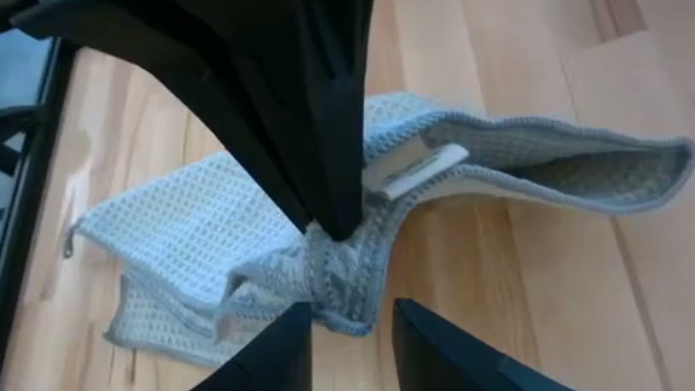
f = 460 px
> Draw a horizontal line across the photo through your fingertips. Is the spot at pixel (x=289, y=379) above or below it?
below
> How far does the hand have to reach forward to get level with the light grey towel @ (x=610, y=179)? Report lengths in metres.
0.073 m
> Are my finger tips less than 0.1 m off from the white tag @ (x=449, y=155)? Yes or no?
yes
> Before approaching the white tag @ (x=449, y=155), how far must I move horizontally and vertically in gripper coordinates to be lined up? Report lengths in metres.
0.028 m to the right and 0.035 m up
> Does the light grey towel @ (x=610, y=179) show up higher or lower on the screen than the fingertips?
higher
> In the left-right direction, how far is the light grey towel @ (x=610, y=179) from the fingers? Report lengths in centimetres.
10.4 cm to the right
